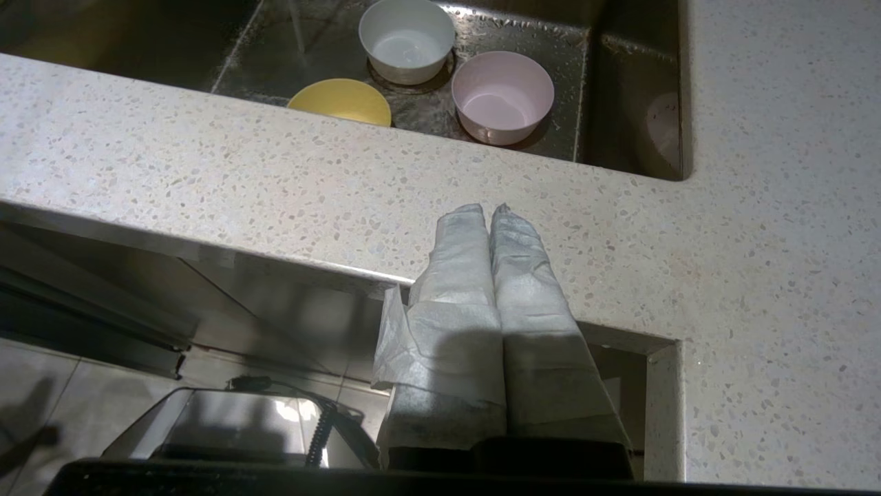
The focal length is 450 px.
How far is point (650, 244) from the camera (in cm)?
25.4
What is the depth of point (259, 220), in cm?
25.2
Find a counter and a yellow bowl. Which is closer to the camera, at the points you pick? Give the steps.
Counter: at (274, 179), depth ~ 26.3 cm
Yellow bowl: at (340, 100), depth ~ 52.4 cm
Depths: 26.3 < 52.4
Closer to the camera: counter
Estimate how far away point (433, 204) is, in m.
0.260
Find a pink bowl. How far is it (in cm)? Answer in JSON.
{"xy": [502, 96], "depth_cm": 56.6}
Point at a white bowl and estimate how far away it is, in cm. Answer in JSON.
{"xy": [406, 40], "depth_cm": 61.3}
